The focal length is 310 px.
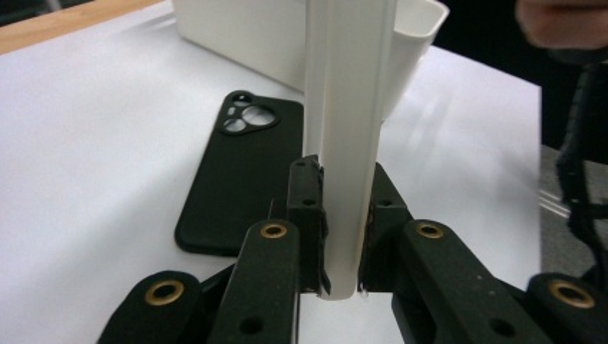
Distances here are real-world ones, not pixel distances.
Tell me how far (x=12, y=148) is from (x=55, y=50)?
14.3cm

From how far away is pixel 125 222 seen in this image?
202 millimetres

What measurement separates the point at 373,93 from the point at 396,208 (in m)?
0.033

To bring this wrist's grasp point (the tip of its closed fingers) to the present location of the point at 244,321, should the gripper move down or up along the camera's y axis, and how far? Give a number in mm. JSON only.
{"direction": "down", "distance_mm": 17}

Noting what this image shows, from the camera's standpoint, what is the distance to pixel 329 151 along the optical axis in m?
0.070

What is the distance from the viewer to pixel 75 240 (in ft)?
0.622

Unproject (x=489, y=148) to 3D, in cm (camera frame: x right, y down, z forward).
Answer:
(18.7, -2.4, 31.1)

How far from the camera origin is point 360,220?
0.258ft

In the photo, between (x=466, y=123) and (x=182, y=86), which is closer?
(x=182, y=86)

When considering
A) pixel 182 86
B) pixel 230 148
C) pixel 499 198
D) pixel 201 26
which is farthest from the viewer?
pixel 201 26

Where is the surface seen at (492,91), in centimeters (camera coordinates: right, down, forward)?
(23.8, -10.3, 39.1)

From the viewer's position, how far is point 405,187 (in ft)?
0.850

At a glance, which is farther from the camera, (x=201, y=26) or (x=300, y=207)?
(x=201, y=26)

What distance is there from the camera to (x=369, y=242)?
84 millimetres

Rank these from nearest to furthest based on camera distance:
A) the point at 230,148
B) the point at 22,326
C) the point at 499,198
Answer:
the point at 22,326, the point at 230,148, the point at 499,198

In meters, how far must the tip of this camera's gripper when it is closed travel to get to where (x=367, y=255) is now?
0.033

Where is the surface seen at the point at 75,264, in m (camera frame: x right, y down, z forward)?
(-0.133, 0.054, 0.180)

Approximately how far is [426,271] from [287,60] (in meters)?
0.277

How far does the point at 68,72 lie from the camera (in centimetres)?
29.5

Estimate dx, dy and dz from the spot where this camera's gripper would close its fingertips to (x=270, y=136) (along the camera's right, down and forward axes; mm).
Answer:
(-38, -37, 147)

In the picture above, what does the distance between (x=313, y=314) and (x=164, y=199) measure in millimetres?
127

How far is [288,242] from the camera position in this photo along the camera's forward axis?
70 millimetres

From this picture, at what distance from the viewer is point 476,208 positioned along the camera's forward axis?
0.836 ft

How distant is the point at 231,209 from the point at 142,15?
0.328 metres

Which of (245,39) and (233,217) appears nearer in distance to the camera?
(233,217)

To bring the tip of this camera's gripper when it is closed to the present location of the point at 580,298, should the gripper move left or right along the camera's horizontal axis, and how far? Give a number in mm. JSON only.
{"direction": "right", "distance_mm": 43}

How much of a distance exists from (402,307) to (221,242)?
13.8 centimetres
